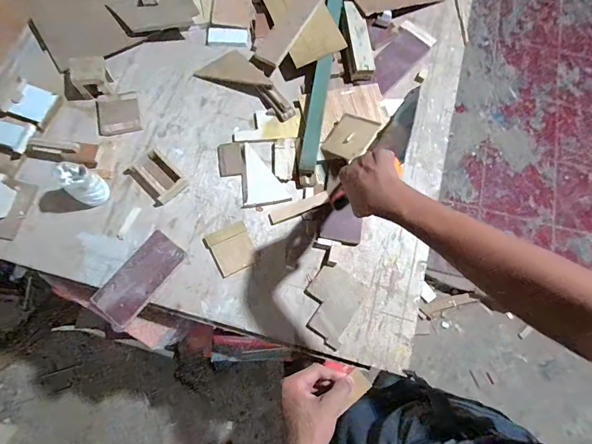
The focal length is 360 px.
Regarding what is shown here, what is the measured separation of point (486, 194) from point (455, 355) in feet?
2.208

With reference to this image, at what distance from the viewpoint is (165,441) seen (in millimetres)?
1396

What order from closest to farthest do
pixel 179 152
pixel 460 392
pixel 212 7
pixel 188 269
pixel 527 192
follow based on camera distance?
pixel 188 269 → pixel 179 152 → pixel 212 7 → pixel 460 392 → pixel 527 192

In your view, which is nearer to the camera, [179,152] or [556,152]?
[179,152]

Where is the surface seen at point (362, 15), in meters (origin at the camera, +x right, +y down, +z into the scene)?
(0.174, -0.535, 0.926)

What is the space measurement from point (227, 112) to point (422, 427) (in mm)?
766

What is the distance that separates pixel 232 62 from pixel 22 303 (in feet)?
4.268

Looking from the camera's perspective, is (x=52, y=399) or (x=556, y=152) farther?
(x=556, y=152)

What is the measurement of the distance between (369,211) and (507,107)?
5.081 ft

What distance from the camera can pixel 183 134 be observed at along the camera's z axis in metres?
0.868

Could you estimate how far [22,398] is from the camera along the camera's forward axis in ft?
4.574

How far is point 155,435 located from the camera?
138.8 centimetres

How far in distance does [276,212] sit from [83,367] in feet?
3.754

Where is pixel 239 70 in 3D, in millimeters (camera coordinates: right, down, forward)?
(-144, -385, 907)

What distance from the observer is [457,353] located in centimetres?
140.5

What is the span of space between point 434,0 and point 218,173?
810 mm

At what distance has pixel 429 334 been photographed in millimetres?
1411

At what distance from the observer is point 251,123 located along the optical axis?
878 millimetres

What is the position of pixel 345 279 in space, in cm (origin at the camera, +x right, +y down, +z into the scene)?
(10.9, 12.5, 77.7)

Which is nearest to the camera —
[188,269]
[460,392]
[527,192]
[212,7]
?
[188,269]

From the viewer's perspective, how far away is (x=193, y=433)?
1.411 m

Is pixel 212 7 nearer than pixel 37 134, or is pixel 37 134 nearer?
pixel 37 134

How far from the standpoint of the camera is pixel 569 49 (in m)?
1.761
